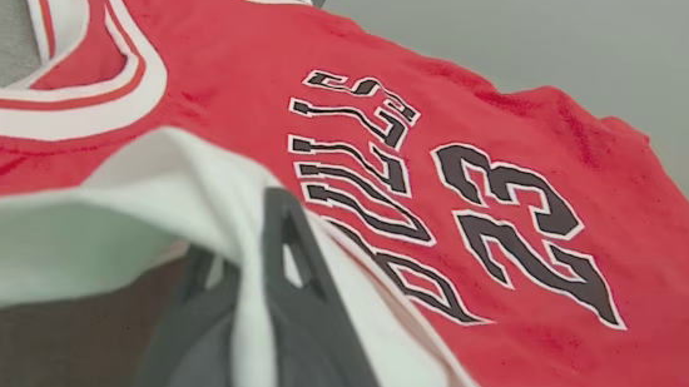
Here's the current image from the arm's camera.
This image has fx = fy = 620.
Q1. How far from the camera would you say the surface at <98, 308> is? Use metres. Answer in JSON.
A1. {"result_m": 0.170}

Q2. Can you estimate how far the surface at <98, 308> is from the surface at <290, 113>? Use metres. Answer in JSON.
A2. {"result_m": 0.140}

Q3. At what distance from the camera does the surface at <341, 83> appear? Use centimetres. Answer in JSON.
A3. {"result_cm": 32.9}

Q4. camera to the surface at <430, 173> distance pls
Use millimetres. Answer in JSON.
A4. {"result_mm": 298}

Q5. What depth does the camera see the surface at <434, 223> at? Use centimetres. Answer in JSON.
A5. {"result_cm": 26.9}

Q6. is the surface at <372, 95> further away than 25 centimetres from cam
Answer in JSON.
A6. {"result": true}

